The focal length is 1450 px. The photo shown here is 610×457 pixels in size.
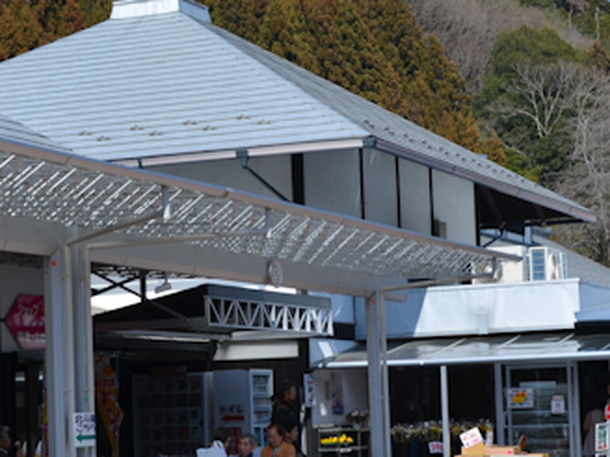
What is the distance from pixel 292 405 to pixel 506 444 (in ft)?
12.4

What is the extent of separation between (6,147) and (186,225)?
11.6 feet

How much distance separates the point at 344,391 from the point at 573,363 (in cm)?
423

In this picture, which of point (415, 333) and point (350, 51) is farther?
point (350, 51)

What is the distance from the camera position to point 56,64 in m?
20.5

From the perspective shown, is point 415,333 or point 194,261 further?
point 415,333

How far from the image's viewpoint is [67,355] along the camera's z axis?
12.6 metres

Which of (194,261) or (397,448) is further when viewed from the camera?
(397,448)

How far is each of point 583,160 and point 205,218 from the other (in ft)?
139

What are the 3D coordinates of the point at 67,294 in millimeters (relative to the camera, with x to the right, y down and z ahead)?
(-2064, 576, 12654)

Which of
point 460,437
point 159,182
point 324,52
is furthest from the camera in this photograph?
point 324,52

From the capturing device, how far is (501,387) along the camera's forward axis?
2369cm

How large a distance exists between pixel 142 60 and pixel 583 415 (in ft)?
30.6

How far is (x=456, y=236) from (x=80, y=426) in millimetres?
10674

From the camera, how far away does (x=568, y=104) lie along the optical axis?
55.7 metres

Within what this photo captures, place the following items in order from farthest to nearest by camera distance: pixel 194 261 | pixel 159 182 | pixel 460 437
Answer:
pixel 460 437 > pixel 194 261 > pixel 159 182

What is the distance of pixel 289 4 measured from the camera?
5280cm

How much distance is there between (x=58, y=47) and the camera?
2134 centimetres

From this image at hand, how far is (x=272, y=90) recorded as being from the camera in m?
17.5

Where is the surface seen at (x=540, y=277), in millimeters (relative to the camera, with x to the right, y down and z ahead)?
(4907, 1029, 30290)

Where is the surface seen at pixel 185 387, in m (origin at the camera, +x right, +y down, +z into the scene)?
(-1.85, 2.45, 22.34)

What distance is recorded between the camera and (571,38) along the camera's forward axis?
64769 millimetres

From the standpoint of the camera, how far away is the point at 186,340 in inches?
881
